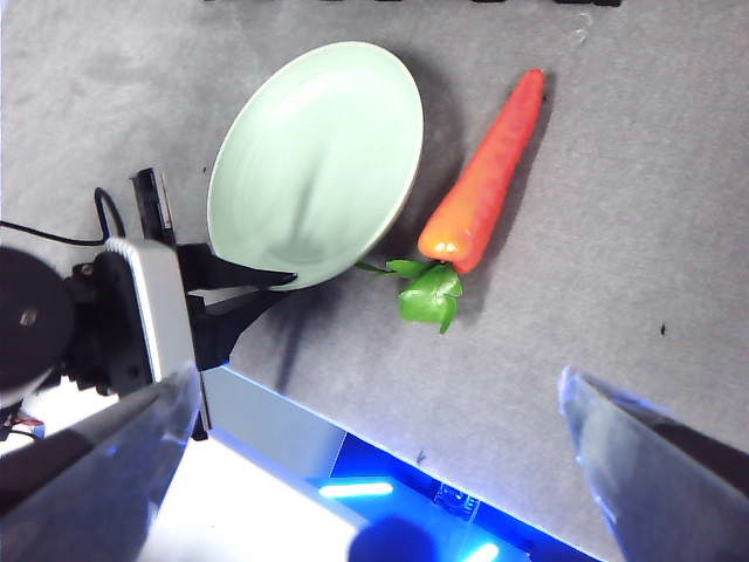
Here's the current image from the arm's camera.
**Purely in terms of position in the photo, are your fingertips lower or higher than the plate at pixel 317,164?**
lower

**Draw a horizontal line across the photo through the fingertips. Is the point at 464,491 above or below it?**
below

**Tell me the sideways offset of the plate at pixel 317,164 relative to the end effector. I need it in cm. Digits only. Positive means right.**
-5.3

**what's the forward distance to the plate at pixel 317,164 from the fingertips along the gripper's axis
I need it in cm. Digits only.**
31.6

